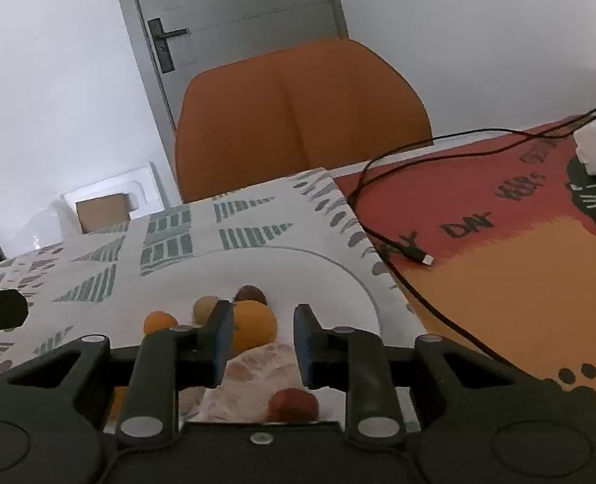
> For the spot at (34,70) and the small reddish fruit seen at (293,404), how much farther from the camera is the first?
About 114.9 cm
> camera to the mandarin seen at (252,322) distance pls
About 22.9 cm
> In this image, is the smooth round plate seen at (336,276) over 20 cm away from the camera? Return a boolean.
True
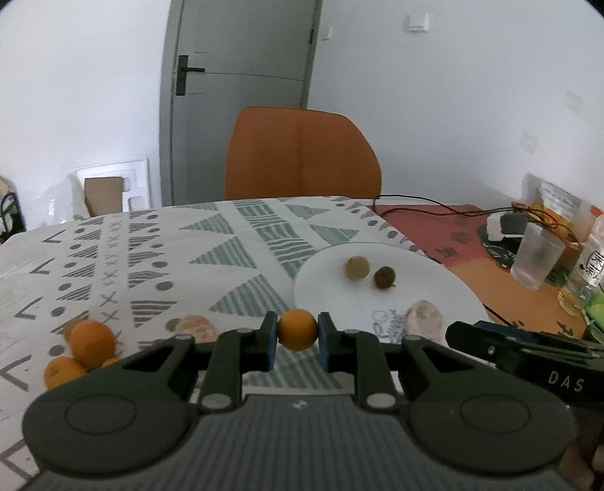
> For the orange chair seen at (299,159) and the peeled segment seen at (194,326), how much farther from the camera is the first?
About 54.9 cm
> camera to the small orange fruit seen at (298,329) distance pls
About 13.0 cm
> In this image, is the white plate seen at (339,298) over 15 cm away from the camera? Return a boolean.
True
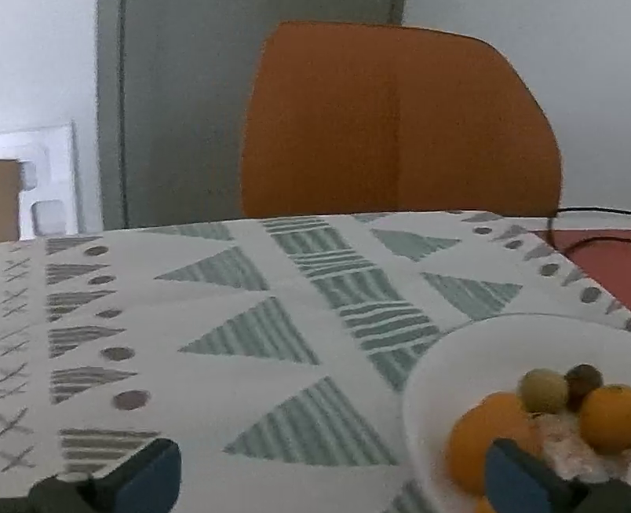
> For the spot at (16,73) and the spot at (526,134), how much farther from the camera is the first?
About 59.3 cm
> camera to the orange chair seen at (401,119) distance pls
About 79.0 cm
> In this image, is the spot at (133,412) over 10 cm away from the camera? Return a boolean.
True
